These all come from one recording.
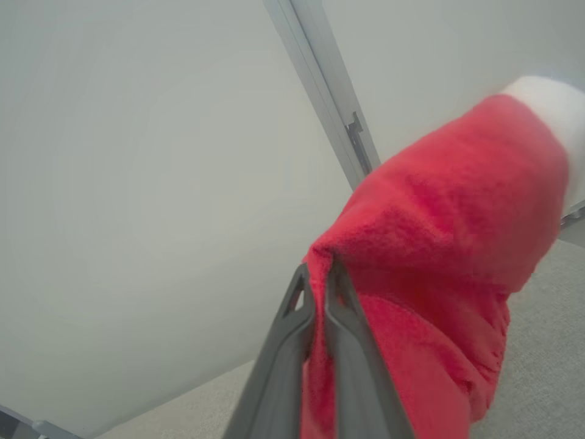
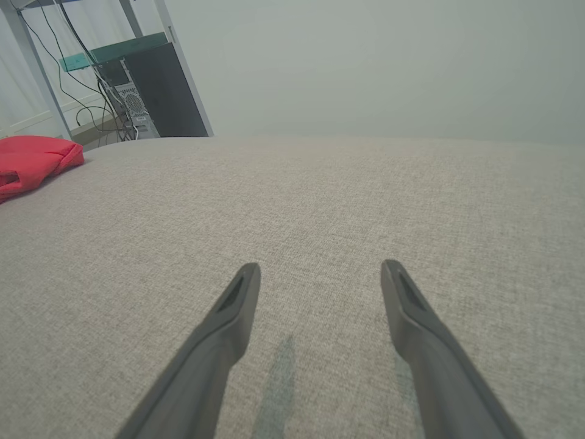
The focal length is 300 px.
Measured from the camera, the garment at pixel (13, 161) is 37.3 cm away.
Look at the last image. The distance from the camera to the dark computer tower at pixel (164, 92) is 155.8 cm.
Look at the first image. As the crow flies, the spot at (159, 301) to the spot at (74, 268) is 15.8 cm.
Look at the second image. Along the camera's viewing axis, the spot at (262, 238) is 18.4 cm out.
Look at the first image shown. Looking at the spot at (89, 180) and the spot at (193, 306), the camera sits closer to the spot at (89, 180).
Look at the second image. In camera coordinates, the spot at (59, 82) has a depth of 229.0 cm.
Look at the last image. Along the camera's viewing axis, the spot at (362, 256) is 15.2 cm out.
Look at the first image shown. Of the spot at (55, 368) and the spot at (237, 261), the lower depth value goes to the spot at (237, 261).
